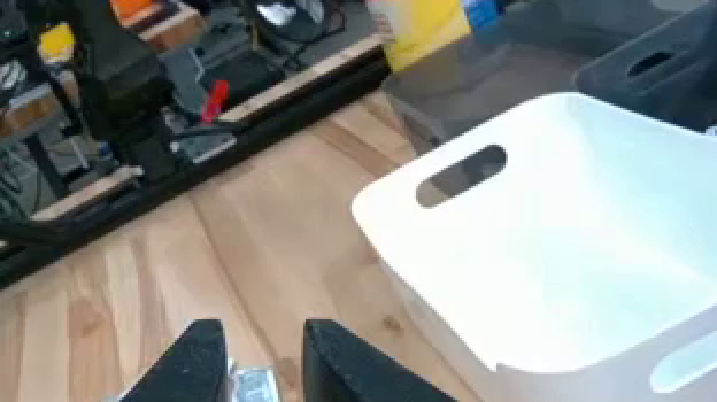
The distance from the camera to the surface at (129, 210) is 0.76 m.
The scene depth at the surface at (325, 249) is 0.56 m.
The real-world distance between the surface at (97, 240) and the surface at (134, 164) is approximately 0.09 m.
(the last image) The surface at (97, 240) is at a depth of 0.75 m.
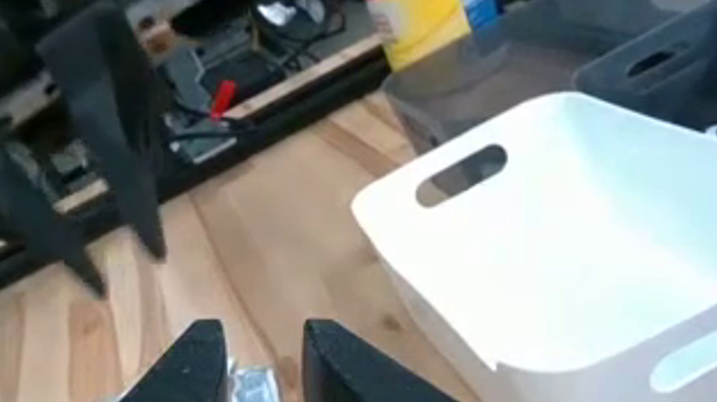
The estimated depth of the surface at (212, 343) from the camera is 0.09 m.
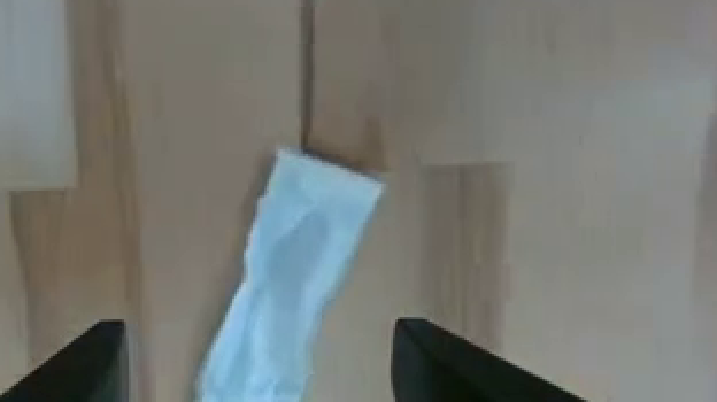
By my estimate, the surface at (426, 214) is 0.16 m from the camera.
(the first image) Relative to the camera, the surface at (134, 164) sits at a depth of 0.75 m.
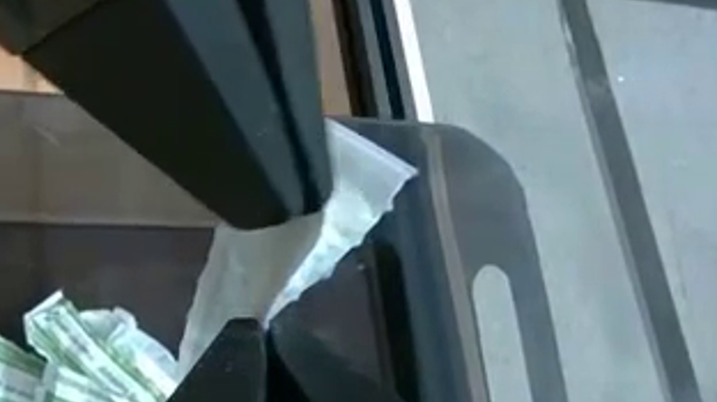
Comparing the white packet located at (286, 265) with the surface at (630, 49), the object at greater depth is the surface at (630, 49).
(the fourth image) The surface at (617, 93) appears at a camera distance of 1.79 m.
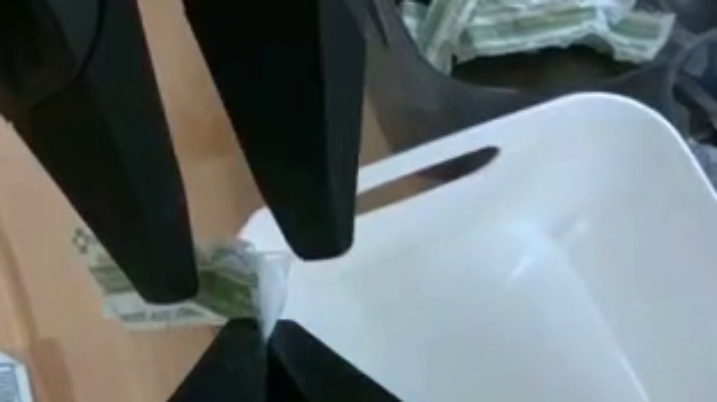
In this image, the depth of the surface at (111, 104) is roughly 0.10 m.
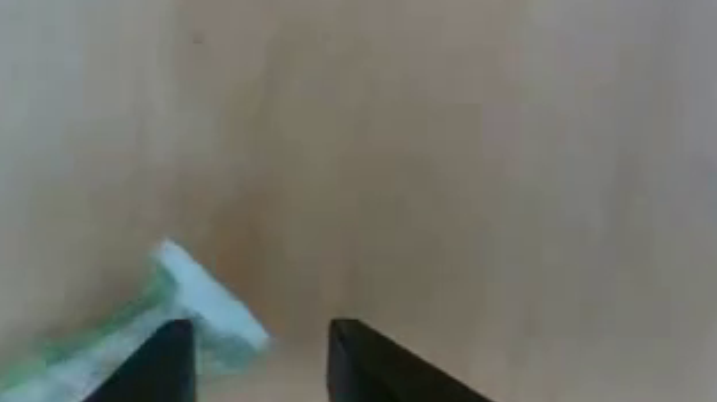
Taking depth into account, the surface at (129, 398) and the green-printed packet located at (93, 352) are 0.04 m apart.
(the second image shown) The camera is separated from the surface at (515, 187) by 0.45 m.
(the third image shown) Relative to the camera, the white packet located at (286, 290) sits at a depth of 0.15 m.
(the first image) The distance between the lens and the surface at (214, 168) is 0.78 m.
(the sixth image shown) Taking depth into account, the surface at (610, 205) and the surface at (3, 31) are 0.09 m apart.
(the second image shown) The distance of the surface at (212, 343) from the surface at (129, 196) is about 0.13 m.
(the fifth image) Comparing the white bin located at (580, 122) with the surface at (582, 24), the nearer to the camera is the white bin located at (580, 122).
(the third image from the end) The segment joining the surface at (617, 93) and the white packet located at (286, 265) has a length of 1.79 m.
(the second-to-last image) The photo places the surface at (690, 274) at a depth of 0.25 m.
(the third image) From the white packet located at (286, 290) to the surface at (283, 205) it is 0.02 m.
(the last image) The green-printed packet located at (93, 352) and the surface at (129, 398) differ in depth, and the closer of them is the surface at (129, 398).
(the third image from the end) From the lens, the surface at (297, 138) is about 0.09 m away.
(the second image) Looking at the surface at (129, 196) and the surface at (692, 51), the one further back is the surface at (692, 51).
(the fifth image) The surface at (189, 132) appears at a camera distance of 0.31 m.
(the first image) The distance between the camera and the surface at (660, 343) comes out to 0.27 m.
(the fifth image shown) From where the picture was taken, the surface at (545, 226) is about 0.29 m away.
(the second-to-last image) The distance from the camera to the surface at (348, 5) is 0.13 m.
